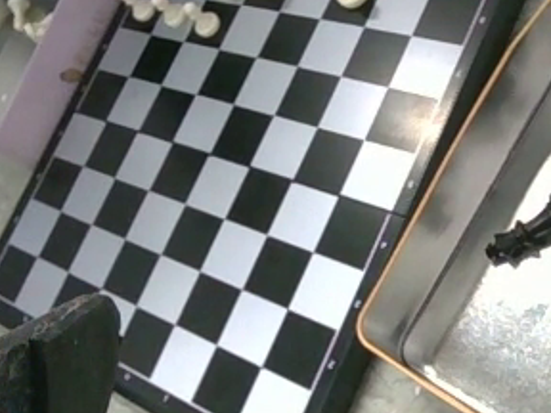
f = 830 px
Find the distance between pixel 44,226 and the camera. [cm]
Approx. 54.5 cm
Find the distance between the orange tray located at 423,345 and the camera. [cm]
Approx. 39.1 cm
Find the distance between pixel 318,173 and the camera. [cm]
Approx. 44.3 cm
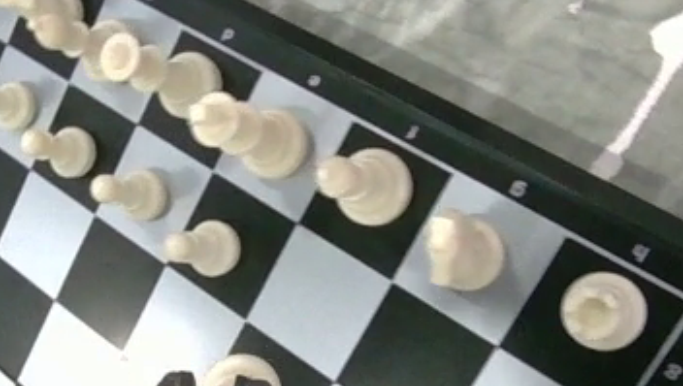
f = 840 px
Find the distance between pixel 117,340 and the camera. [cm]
Approx. 25.2 cm
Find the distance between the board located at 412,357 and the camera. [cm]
Approx. 21.8 cm
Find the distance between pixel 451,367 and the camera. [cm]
Approx. 21.4 cm
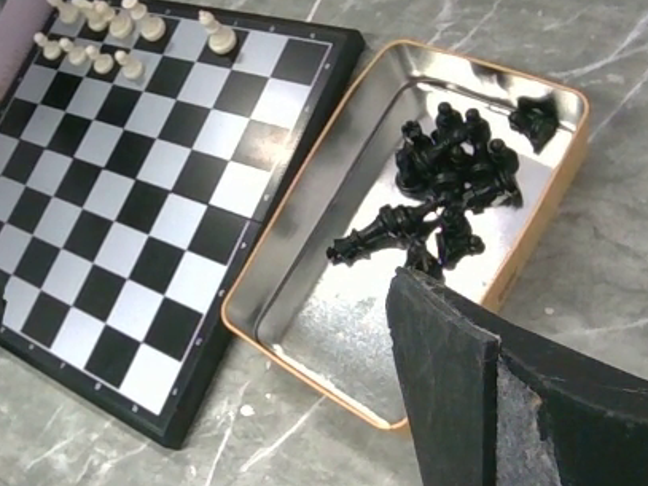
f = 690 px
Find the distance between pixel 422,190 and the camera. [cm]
Approx. 40.7 cm
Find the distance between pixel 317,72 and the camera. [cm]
Approx. 44.4 cm
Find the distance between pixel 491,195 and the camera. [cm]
Approx. 39.3 cm
